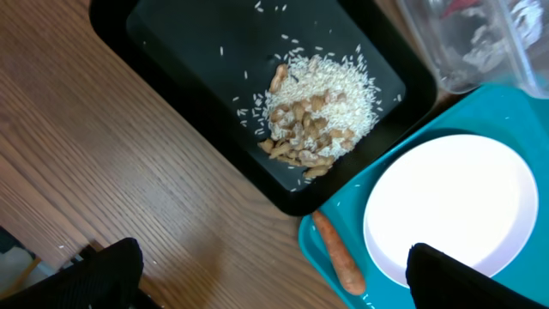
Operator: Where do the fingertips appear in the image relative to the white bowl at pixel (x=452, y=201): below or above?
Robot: below
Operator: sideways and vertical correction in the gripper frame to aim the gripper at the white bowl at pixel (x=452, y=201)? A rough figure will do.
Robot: 8 inches to the right, 4 inches down
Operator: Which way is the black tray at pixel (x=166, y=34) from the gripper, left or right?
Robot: left
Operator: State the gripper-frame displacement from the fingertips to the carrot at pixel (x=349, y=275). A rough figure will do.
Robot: 3 inches to the right, 7 inches down, 6 inches forward
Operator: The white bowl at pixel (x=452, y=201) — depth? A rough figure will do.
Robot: 12 inches
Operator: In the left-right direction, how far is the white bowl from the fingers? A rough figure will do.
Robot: 8 inches to the right
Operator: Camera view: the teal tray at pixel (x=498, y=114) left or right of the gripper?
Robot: right
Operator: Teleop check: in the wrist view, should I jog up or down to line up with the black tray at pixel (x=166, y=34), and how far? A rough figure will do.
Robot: 2 inches up
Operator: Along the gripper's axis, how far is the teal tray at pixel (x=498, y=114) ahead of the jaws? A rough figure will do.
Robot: 8 inches
